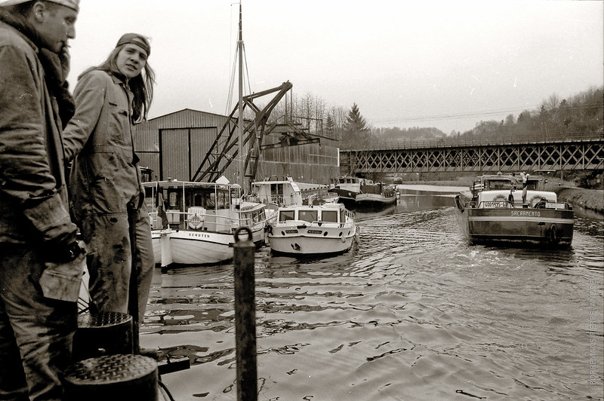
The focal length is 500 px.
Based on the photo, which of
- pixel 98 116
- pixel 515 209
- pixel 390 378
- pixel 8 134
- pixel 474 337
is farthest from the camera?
pixel 515 209

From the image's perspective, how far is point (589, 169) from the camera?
58531mm

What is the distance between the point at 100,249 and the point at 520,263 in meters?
16.6

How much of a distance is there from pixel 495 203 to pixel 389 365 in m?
15.6

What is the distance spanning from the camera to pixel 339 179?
55062 millimetres

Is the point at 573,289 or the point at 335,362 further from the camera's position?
the point at 573,289

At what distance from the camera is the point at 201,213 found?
750 inches

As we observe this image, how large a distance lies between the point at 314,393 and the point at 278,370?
904mm

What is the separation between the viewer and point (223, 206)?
20578mm

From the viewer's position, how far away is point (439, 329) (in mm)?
9758

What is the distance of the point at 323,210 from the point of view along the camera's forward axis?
67.7ft

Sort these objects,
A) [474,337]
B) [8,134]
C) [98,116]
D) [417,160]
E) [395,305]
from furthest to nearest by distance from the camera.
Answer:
1. [417,160]
2. [395,305]
3. [474,337]
4. [98,116]
5. [8,134]

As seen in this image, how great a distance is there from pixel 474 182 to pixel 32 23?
1475 inches

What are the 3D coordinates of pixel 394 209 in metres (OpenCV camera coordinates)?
(9.28, 0.95, 50.28)

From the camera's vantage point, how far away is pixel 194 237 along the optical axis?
687 inches

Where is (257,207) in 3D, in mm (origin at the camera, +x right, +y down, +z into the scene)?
(-2064, 330, 23031)

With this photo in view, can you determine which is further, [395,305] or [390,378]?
[395,305]

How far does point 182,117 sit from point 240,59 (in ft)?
33.7

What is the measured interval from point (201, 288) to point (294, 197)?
16.6m

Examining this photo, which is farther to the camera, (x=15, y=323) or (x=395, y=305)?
(x=395, y=305)

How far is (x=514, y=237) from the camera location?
20156 millimetres

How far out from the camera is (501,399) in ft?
21.6

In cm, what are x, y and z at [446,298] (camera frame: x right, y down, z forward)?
(357, 242, 1238)
